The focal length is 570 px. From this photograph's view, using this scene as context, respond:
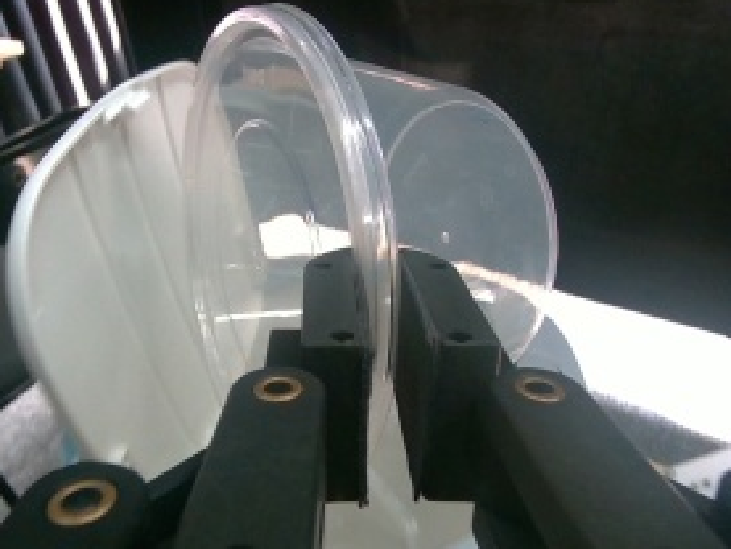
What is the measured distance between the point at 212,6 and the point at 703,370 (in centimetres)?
128.9

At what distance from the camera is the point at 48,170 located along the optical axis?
15.1 centimetres

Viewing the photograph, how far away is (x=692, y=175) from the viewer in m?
1.10

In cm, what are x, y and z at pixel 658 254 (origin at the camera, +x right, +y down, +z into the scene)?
(59.7, -4.0, 121.9)

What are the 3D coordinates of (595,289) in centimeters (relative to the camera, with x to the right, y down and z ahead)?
(51.4, 3.3, 133.3)

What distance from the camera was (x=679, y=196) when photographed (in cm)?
113.5

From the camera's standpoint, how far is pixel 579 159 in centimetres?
118.8

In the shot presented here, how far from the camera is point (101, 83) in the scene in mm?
1989

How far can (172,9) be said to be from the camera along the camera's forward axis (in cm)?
120.8

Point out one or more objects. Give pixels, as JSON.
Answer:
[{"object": "clear plastic container", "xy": [383, 212]}]

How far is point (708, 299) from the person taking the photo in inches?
48.23

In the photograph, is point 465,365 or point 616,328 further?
point 616,328

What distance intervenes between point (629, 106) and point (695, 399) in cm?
56.5

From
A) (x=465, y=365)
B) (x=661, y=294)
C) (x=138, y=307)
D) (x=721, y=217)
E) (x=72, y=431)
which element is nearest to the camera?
(x=465, y=365)

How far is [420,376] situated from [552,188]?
4.062ft

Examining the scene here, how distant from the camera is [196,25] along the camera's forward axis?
4.024 ft

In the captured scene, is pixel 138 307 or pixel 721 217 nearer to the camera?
pixel 138 307

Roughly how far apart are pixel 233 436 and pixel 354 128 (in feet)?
0.19
